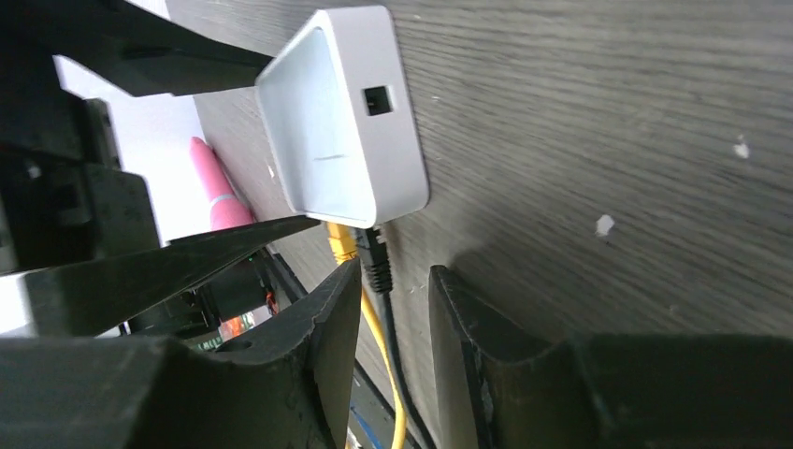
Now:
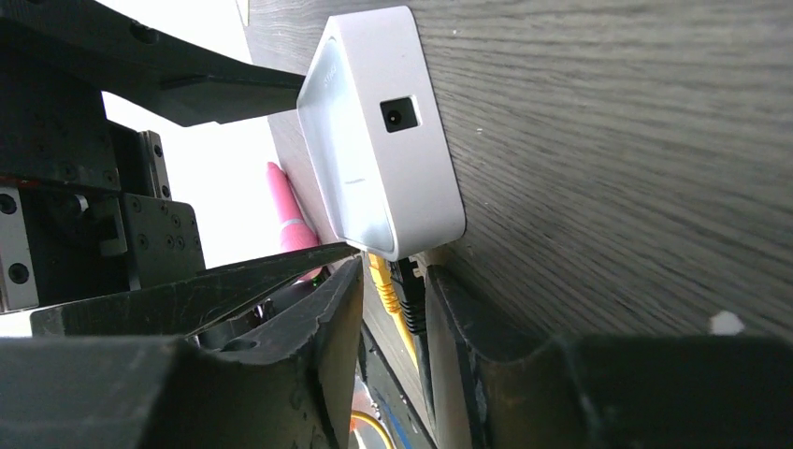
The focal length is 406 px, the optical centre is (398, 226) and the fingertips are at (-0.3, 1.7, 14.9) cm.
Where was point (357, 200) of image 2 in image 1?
[329, 175]
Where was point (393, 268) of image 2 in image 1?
[359, 237]
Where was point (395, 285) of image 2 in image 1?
[362, 252]
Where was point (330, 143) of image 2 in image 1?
[298, 121]
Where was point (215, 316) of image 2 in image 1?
[188, 283]
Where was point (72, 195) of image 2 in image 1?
[24, 162]
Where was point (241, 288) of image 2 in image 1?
[212, 256]
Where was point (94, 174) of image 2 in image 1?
[58, 141]
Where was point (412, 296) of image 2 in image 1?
[378, 260]
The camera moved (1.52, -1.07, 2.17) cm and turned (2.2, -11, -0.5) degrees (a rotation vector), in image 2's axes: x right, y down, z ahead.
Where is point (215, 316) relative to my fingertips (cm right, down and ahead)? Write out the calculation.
In image 1: (188, 283)
Lens distortion: small
Corrected for the turn = (188, 283) rotated by (-2.2, 11, 0.5) degrees = (278, 293)
Shift in x = 278 - 215 = 63 px
Pixels from centre = 278 - 398 = -120 px
Depth = (focal length * move right - pixels from centre * move ahead) / shift = (406 * 1.52 - (-120) * 2.17) / 63 = (617.12 - (-260.4)) / 63 = 877.52 / 63 = 13.9 cm
Right of the camera = (x - centre x) * depth / focal length = (215 - 398) * 13.9 / 406 = -6.3 cm
Down from the camera = (y - centre y) * depth / focal length = (316 - 226) * 13.9 / 406 = 3.1 cm
From the fingertips = (right, down, depth) - fingertips = (-6.3, 3.1, 13.9) - (-0.3, 1.7, 14.9) = (-6.0, 1.4, -1.0) cm
If I closed now, would that point be between the fingertips? no
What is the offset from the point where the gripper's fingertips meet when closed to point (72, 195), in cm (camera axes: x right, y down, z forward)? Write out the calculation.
In image 1: (24, 162)
Lens distortion: small
Corrected for the turn = (24, 162) rotated by (-2.2, 11, 0.5) degrees = (149, 183)
Shift in x = 149 - 72 = 77 px
Pixels from centre = 149 - 398 = -249 px
Depth = (focal length * move right - pixels from centre * move ahead) / shift = (406 * 1.52 - (-249) * 2.17) / 77 = (617.12 - (-540.33)) / 77 = 1157.45 / 77 = 15.0 cm
Right of the camera ≈ -12.2 cm
Down from the camera ≈ -1.2 cm
From the fingertips = (right, down, depth) - fingertips = (-12.2, -1.2, 15.0) - (-0.3, 1.7, 14.9) = (-11.9, -2.9, 0.1) cm
If I closed now, would that point be between the fingertips? no
